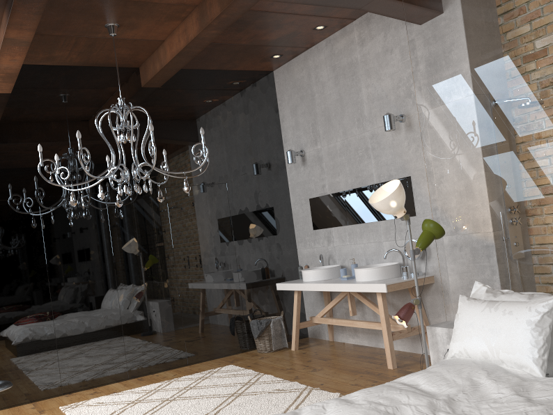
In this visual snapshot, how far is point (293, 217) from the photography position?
7.70 metres

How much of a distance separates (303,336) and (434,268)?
257cm

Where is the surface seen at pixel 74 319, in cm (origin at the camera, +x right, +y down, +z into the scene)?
(-205, 114, 639)

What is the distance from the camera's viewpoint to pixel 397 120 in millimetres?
5694

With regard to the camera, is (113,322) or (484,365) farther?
(113,322)

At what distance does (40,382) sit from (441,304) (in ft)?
13.0

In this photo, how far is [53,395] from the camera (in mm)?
6219

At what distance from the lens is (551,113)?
12.0 ft

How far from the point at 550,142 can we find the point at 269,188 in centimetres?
431

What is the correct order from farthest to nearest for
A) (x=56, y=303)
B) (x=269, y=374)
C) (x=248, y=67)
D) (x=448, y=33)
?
(x=248, y=67), (x=56, y=303), (x=269, y=374), (x=448, y=33)

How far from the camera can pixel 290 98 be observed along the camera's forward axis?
7.50 m

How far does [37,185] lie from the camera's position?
636 centimetres

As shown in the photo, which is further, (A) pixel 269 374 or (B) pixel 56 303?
(B) pixel 56 303

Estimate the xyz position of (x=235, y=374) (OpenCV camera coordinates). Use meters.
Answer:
(-0.40, 1.63, 6.04)

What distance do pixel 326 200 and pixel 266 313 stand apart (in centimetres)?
157

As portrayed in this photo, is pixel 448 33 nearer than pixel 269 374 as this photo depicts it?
Yes

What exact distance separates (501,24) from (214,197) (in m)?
4.12

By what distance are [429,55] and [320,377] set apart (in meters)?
2.89

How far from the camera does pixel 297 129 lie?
7420 millimetres

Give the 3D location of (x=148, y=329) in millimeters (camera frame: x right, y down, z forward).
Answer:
(-1378, 1321, 6726)

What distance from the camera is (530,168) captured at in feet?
12.5

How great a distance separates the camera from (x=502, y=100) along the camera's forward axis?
13.0 feet

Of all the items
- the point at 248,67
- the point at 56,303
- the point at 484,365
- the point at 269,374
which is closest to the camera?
the point at 484,365
